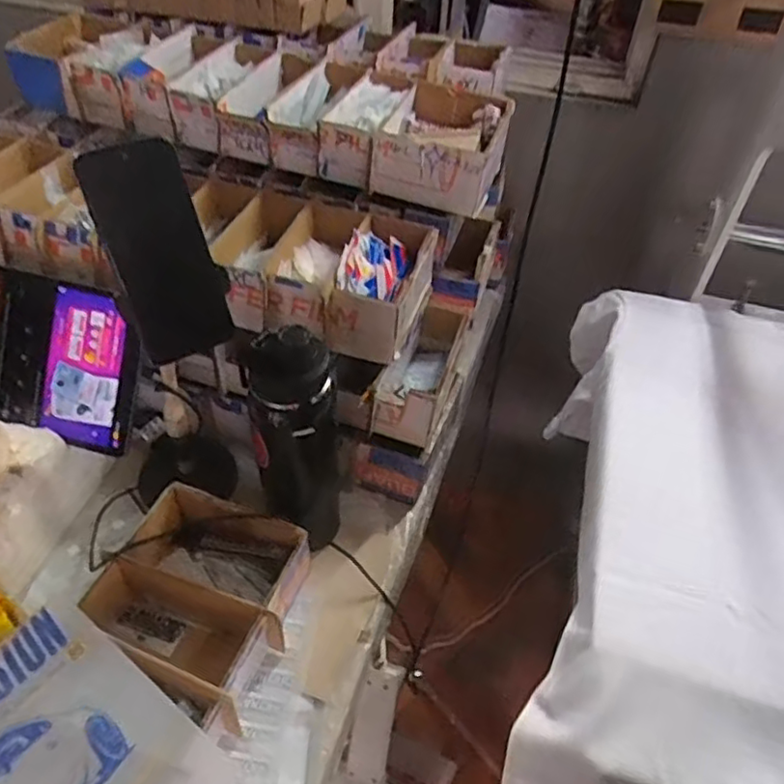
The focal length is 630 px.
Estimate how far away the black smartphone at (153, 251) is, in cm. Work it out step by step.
Opposite edges: (117, 144), (201, 354)
Actual size across the view ≈ 18.1 cm
Size in the image = √((201 - 117)² + (354 - 144)²) = 226 px
Distance = focal length × actual size / size in the image = 630 × 18.1 / 226 = 50.5 cm
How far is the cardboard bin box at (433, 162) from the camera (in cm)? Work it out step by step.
Opposite edges: (373, 136), (500, 167)
Actual size across the view ≈ 16.0 cm
Size in the image = √((500 - 373)² + (167 - 136)²) = 131 px
Distance = focal length × actual size / size in the image = 630 × 16.0 / 131 = 76.9 cm
